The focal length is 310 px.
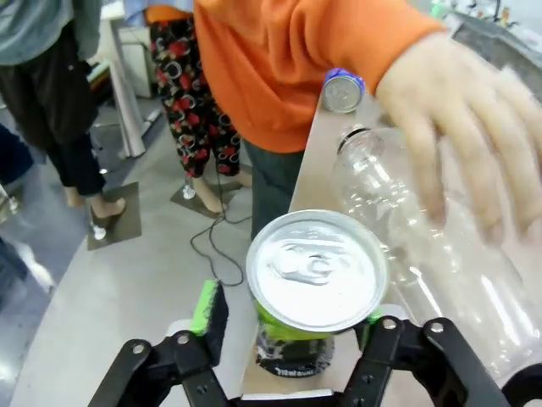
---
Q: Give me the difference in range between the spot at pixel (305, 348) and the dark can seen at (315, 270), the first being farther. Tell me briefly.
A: Around 3.8 cm deeper.
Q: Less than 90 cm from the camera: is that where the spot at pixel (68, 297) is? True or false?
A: False.
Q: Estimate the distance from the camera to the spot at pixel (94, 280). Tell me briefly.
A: Approximately 117.8 cm.
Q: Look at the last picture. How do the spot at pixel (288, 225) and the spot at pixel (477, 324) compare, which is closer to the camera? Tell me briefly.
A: The spot at pixel (288, 225) is nearer.
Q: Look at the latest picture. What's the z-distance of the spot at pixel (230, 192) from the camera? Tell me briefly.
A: I'd estimate 149.3 cm.
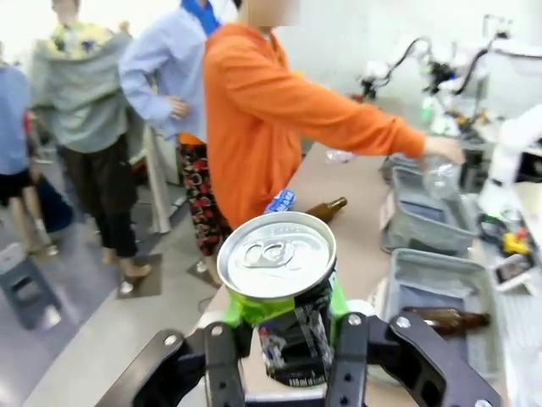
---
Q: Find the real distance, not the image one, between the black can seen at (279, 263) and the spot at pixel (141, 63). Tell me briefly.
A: They're about 117.5 cm apart.
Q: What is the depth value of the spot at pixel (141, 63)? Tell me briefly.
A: That's 101.3 cm.
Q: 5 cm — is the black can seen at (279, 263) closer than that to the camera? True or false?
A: False.
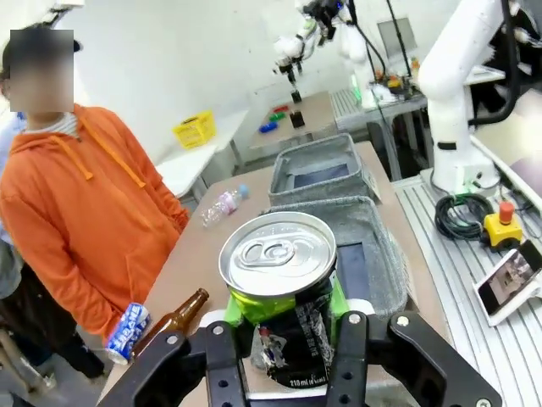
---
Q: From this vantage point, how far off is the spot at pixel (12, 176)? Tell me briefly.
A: It's about 51.0 cm away.
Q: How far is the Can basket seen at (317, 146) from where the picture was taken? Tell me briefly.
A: The Can basket seen at (317, 146) sits about 89.3 cm away.
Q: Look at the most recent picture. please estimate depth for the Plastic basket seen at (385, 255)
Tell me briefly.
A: Around 43.8 cm.
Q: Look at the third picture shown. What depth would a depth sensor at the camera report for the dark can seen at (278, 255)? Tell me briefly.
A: It's 12.1 cm away.
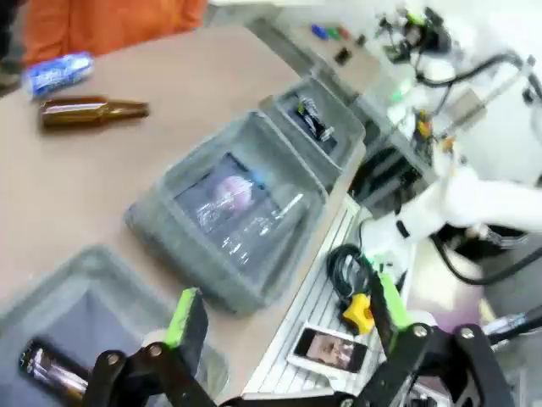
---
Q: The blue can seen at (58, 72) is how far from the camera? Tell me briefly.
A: Roughly 38.7 cm.
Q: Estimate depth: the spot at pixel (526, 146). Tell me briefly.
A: Close to 244.6 cm.
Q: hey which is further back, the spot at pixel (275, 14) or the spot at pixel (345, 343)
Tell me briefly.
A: That's the spot at pixel (275, 14).
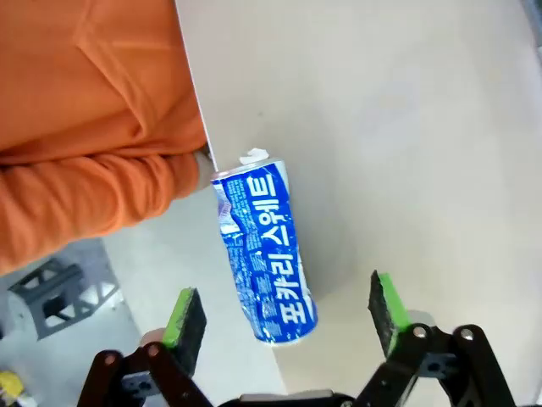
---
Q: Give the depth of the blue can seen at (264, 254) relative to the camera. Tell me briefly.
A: Looks like 20.2 cm.
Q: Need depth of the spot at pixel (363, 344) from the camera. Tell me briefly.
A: The camera is 24.1 cm from the spot at pixel (363, 344).
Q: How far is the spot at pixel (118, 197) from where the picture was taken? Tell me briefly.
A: The camera is 30.1 cm from the spot at pixel (118, 197).
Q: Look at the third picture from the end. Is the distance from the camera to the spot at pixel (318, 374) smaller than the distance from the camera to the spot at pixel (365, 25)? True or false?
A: True.
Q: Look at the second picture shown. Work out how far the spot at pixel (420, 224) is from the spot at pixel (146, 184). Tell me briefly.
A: Best guess: 217.9 cm.
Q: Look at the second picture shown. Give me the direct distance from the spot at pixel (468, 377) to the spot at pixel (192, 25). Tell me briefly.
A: ~129.5 cm
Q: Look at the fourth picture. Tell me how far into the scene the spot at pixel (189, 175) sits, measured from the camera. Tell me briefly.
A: Somewhere near 42.6 cm.
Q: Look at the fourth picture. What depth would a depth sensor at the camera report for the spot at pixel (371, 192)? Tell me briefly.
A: Depth: 210.7 cm.
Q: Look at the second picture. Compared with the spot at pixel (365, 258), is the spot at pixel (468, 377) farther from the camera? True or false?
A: False.
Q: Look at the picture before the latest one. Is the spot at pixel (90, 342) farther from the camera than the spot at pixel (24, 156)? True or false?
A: False.
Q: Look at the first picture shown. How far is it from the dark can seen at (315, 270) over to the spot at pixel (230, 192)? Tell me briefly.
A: Roughly 140.2 cm in a straight line.
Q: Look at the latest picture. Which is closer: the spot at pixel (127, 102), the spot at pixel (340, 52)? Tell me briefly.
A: I'd say the spot at pixel (340, 52).
